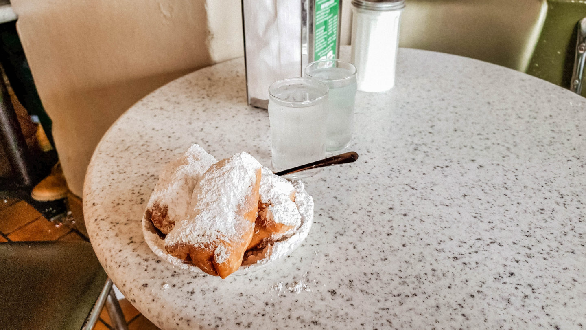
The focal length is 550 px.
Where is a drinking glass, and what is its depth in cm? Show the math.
Position in the image: (298, 122)
Edges: (294, 176), (300, 78)
Apparent size = √((300 − 294)² + (176 − 78)²) = 98 px
Actual size ≈ 9.6 cm
Distance = focal length × actual size / apparent size = 550 × 9.6 / 98 = 53.9 cm
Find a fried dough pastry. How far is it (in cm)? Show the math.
Position in the image: (219, 216)
Edges: (197, 266), (248, 154)
Apparent size = √((248 − 197)² + (266 − 154)²) = 123 px
Actual size ≈ 9.2 cm
Distance = focal length × actual size / apparent size = 550 × 9.2 / 123 = 41.1 cm
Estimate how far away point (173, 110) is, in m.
0.667
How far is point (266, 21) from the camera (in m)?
0.603
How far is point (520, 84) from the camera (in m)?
0.729
